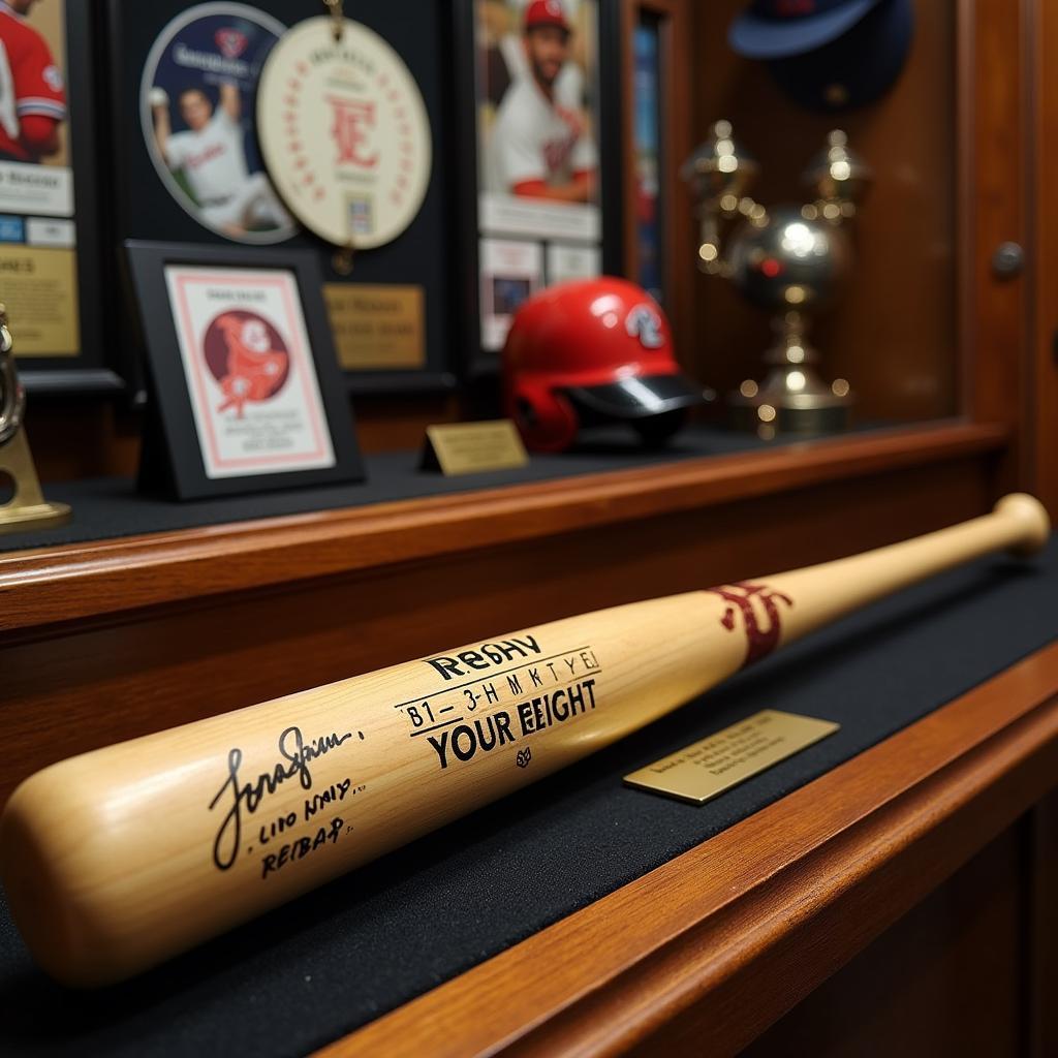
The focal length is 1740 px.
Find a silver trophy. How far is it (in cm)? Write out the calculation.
Pixel: (781, 270)
Edges: (730, 124), (803, 432)
Size in the image = sqrt((803 - 730)**2 + (432 - 124)**2) = 317 px
True size ~ 32.8 cm
Distance = focal length * true size / size in the image = 1740 * 32.8 / 317 = 180.0 cm
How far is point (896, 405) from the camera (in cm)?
190.9
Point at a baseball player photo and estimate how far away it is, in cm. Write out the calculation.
Pixel: (213, 123)
Edges: (193, 8), (234, 239)
Size in the image = sqrt((234 - 193)**2 + (239 - 8)**2) = 235 px
True size ~ 19.3 cm
Distance = focal length * true size / size in the image = 1740 * 19.3 / 235 = 142.9 cm
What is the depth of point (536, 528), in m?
1.197
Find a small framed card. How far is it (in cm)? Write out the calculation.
Pixel: (238, 371)
Edges: (195, 247), (280, 488)
Size in the image = sqrt((280 - 195)**2 + (488 - 247)**2) = 256 px
True size ~ 18.3 cm
Distance = focal length * true size / size in the image = 1740 * 18.3 / 256 = 124.4 cm
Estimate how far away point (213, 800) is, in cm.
83.2
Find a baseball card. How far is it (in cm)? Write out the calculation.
Pixel: (248, 370)
Edges: (216, 269), (281, 470)
Size in the image = sqrt((281 - 216)**2 + (470 - 269)**2) = 211 px
True size ~ 15.2 cm
Distance = focal length * true size / size in the image = 1740 * 15.2 / 211 = 125.3 cm
